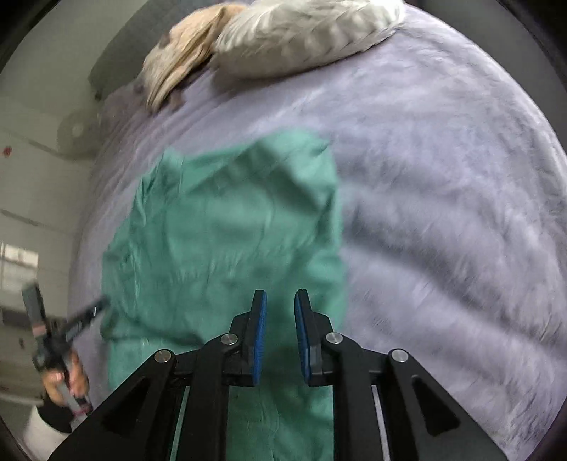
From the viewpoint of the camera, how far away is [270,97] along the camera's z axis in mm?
238

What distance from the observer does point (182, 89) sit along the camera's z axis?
1.307 ft

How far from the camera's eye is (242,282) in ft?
0.552

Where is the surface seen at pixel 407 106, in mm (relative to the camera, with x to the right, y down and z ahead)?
(123, -130, 152)

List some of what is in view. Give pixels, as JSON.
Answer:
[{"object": "round fan", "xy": [76, 133]}, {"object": "white cabinet", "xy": [31, 199]}]

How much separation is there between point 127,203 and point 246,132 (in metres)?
0.339

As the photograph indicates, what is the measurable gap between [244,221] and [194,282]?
0.245 ft

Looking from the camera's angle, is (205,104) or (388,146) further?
(205,104)

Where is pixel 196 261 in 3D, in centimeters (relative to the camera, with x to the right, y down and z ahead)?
(-7.6, 1.7, 19.2)

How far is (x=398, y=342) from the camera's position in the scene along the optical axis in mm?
125

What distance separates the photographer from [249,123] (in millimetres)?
244

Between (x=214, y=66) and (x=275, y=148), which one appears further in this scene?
(x=214, y=66)

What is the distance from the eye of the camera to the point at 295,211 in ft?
0.541

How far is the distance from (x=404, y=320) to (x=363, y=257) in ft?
0.185

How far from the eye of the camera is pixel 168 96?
1.415 ft

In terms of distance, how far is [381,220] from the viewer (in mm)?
152

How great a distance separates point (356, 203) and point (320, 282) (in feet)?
0.231

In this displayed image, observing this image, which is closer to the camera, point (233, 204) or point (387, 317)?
point (387, 317)
